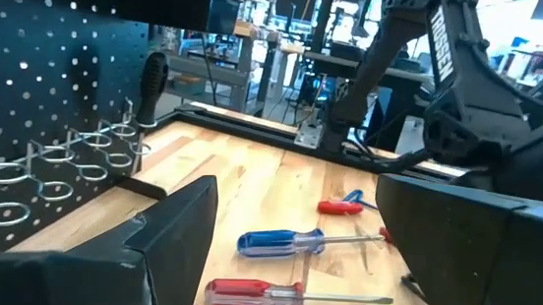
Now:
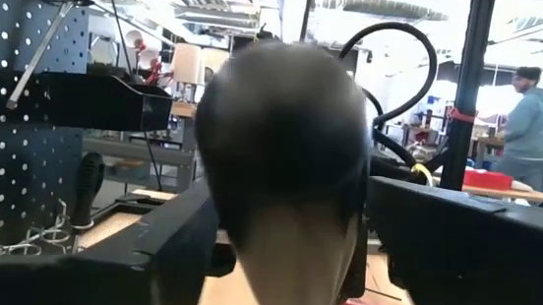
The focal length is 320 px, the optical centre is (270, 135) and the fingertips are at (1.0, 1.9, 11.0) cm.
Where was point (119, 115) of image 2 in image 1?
[185, 10]
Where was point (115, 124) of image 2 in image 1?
[180, 20]
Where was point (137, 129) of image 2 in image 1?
[202, 28]
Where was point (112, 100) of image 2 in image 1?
out of view
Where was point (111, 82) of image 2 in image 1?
out of view
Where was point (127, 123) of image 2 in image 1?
[193, 21]
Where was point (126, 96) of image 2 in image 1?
out of view
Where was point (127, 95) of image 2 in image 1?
out of view
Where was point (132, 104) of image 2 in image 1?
out of view
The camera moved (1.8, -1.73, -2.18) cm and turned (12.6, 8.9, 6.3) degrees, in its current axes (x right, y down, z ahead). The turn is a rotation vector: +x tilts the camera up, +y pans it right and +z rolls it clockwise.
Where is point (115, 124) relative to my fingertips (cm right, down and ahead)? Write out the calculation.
In image 1: (180, 20)
Lens distortion: small
Without the rotation = (180, 20) rotated by (-12.6, -8.9, -6.3) degrees = (121, 104)
Disparity in y = 104 - 124 = -20 px
Pixels from centre = 104 - 135 = -31 px
Depth = (focal length * move down - pixels from centre * move ahead) / disparity = (320 * (-1.73) - (-31) * (-2.18)) / (-20) = (-553.6 - 67.58) / (-20) = -621.18 / (-20) = 31.1 cm
Right of the camera = (x - centre x) * depth / focal length = (115 - 270) * 31.1 / 320 = -15.1 cm
Down from the camera = (y - centre y) * depth / focal length = (124 - 135) * 31.1 / 320 = -1.1 cm
From the fingertips = (right, down, depth) - fingertips = (-15.1, -1.1, 31.1) - (1.0, 1.9, 11.0) = (-16.1, -3.0, 20.1) cm
Between the fingers? no
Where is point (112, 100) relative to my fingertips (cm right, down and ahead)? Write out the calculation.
In image 1: out of view, so can't triangulate
Estimated depth ~ 31.3 cm
Right of the camera = (x - centre x) * depth / focal length = (112 - 270) * 31.3 / 320 = -15.5 cm
Down from the camera = (y - centre y) * depth / focal length = (100 - 135) * 31.3 / 320 = -3.4 cm
From the fingertips = (right, down, depth) - fingertips = (-15.5, -3.4, 31.3) - (1.0, 1.9, 11.0) = (-16.5, -5.3, 20.3) cm
Between the fingers? no
